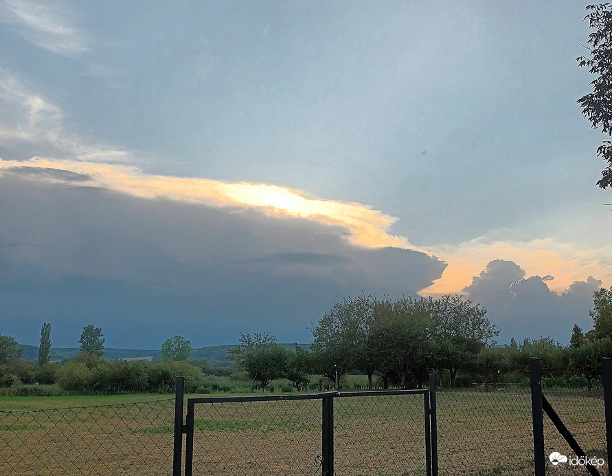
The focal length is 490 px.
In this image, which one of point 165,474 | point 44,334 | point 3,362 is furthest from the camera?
point 44,334

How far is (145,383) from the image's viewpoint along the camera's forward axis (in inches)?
1601

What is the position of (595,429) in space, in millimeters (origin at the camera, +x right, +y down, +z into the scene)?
(7752, 5116, 13086)

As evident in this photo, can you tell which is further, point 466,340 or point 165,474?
point 466,340

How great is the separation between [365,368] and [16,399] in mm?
26532

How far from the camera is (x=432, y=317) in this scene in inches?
1663

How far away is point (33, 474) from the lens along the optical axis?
31.3ft

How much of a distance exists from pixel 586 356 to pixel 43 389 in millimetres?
40274

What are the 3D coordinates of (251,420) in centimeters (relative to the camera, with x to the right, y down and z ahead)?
(-197, 654, 1755)

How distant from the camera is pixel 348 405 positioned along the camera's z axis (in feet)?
68.1

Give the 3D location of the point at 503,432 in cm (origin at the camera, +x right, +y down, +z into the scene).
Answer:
(524, 516, 1300)

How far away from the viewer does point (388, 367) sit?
1608 inches

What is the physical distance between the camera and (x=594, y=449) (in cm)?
934

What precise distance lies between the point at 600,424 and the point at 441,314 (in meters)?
28.9

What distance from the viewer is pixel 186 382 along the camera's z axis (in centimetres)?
3778

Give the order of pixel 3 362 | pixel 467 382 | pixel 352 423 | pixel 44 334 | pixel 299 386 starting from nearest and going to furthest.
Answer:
pixel 352 423, pixel 467 382, pixel 299 386, pixel 3 362, pixel 44 334

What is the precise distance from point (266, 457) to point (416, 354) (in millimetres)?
31116

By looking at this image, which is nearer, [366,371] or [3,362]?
[366,371]

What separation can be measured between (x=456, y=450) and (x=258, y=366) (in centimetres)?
4021

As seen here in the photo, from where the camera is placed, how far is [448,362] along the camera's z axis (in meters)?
39.2

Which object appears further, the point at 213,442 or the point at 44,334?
the point at 44,334

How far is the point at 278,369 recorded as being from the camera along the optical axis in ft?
161

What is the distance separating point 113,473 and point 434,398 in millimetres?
6801
